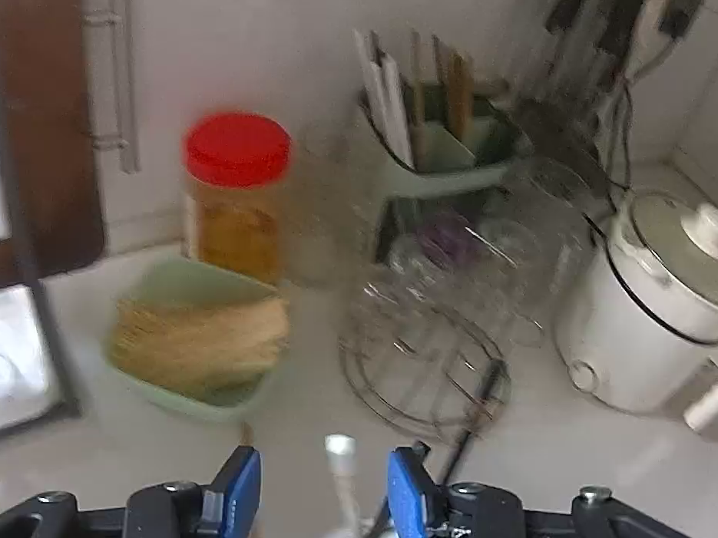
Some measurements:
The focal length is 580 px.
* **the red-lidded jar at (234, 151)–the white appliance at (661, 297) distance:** 0.40 m
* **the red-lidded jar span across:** 0.08 m
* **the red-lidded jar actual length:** 0.14 m
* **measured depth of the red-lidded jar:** 0.46 m
